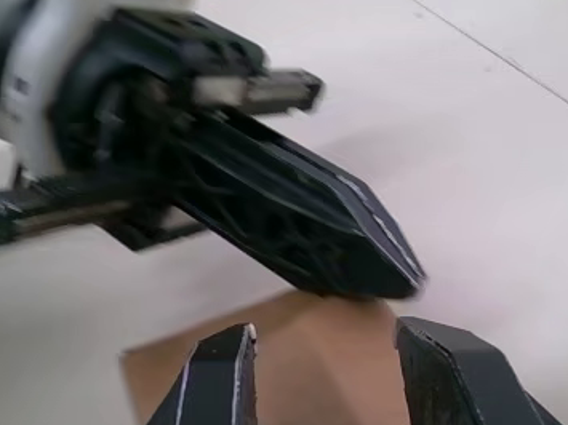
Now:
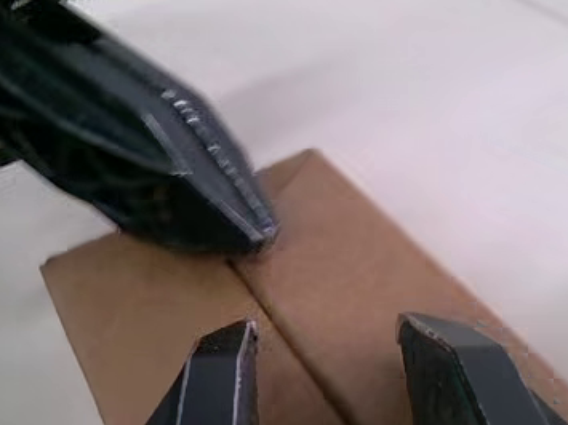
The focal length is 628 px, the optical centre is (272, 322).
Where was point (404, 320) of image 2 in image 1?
on the gripper
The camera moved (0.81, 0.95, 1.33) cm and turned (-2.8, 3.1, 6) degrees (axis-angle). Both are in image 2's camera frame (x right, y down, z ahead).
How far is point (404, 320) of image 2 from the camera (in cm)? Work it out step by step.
Match in image 1: it moves with the camera, so can't triangulate
Depth by eye ≈ 9.8 cm
